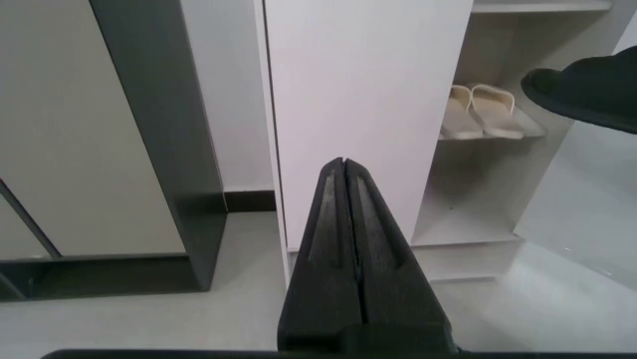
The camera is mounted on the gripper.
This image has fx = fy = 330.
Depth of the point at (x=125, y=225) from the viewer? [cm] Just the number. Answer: 53.0
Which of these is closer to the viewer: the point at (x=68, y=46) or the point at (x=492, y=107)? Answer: point at (x=68, y=46)
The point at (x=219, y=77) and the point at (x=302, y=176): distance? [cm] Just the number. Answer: 30.9
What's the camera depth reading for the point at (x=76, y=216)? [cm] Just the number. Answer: 51.2
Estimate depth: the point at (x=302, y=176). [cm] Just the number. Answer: 48.4
